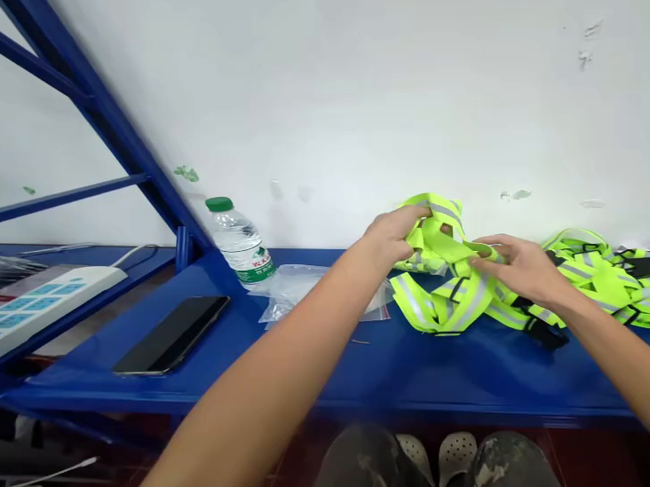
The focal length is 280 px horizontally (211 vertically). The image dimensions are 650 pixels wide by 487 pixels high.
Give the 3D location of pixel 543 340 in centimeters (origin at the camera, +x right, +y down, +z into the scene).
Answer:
(30.1, 18.3, 32.2)

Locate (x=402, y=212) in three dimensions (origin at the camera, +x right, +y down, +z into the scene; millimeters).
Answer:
(84, -45, 296)

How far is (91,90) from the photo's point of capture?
0.539m

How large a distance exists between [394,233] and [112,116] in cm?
54.7

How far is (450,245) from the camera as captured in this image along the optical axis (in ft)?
0.987

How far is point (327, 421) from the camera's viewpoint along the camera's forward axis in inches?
25.02

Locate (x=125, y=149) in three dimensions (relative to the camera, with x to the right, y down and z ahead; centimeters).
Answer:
(-32.1, -21.6, 60.7)

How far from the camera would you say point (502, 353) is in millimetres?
399

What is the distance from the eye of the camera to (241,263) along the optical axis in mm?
520

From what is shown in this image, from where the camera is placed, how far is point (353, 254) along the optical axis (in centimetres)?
27.5

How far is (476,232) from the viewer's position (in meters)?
0.733

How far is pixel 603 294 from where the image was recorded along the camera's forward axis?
1.054ft

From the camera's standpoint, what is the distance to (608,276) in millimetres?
326
